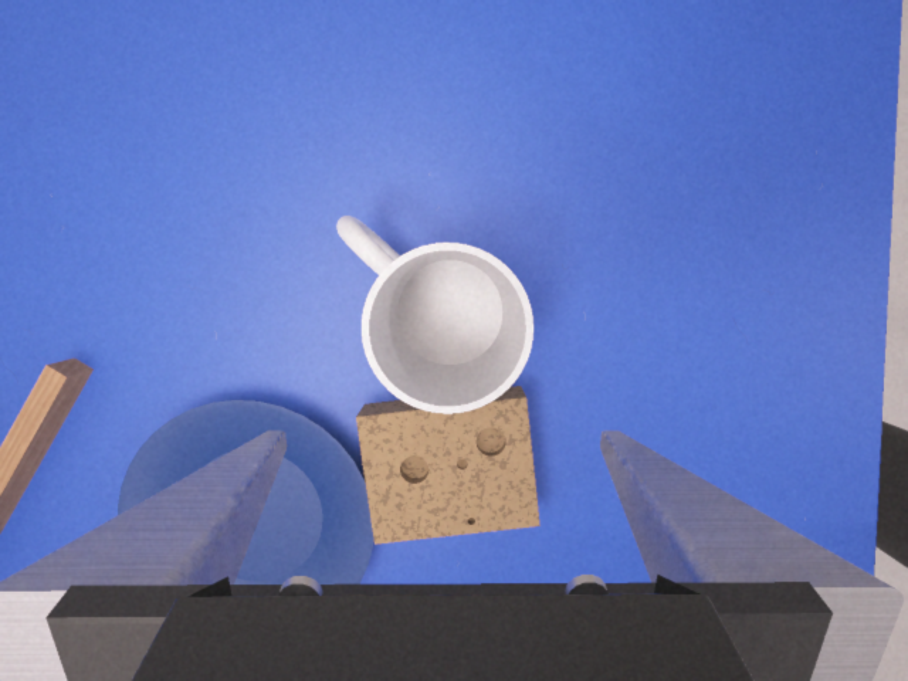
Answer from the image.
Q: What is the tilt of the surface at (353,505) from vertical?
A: Approx. 72°
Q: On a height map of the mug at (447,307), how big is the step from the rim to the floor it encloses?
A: Approx. 0.081 meters
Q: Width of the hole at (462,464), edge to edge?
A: Approx. 0.006 meters
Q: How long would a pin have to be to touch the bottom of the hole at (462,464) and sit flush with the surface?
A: Approx. 0.003 meters
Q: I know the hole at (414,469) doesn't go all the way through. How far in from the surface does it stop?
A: Approx. 0.008 meters
